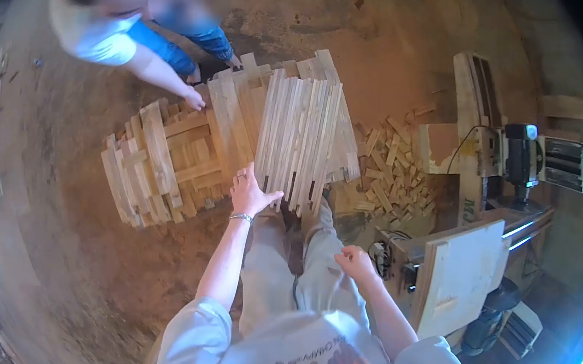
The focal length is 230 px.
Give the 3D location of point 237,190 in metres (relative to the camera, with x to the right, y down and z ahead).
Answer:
(-0.134, 0.020, 0.562)

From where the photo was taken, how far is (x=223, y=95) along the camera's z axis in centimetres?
72.6

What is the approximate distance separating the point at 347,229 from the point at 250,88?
0.963m

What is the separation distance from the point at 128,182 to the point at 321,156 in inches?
32.68

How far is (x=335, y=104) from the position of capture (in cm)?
72.1

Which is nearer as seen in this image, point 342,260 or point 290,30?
point 342,260

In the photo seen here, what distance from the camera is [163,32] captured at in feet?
2.099

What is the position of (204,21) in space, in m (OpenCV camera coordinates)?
(-0.318, -0.651, 0.707)

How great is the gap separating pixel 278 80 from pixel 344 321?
691mm

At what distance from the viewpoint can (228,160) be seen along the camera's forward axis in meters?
0.782

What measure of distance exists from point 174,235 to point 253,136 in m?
0.879

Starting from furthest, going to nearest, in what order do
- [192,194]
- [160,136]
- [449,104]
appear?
[449,104] > [192,194] > [160,136]

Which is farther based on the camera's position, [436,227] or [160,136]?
[436,227]

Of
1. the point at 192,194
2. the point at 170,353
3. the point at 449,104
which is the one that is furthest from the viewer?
the point at 449,104

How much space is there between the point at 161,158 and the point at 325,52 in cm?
75.0

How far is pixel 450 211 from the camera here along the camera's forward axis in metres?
1.535

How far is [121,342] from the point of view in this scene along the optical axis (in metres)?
1.263

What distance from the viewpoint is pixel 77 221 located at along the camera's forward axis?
1.121 meters

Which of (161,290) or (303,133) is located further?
(161,290)

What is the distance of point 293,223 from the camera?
1.254 m

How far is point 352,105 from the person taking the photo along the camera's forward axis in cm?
125.1

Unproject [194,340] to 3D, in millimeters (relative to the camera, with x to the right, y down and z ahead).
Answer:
(-126, 210, 233)

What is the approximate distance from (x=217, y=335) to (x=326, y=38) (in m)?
1.403
